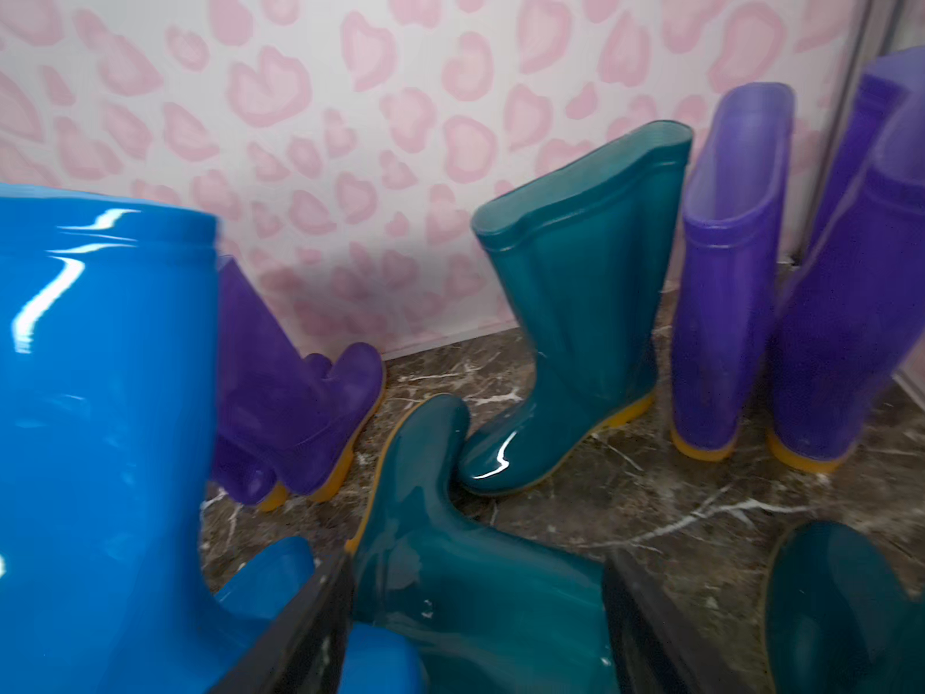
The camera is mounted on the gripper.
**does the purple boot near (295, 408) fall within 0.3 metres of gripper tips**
Nope.

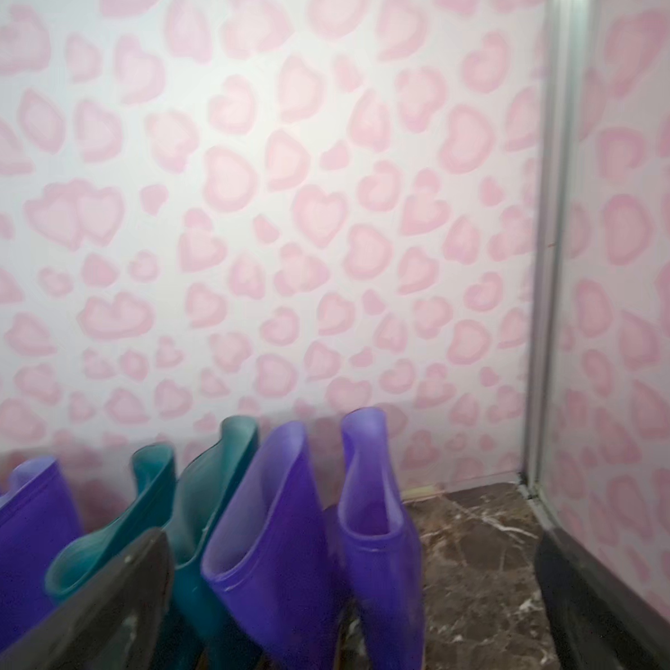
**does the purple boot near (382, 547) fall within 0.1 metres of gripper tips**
Nope.

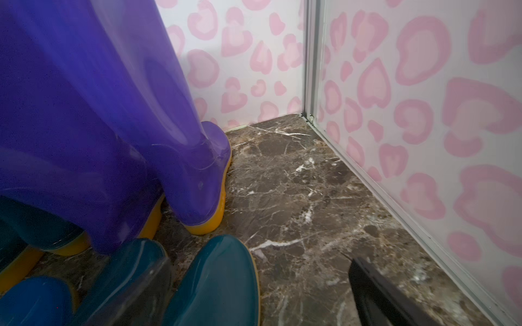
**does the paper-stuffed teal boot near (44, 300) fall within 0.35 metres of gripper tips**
Yep.

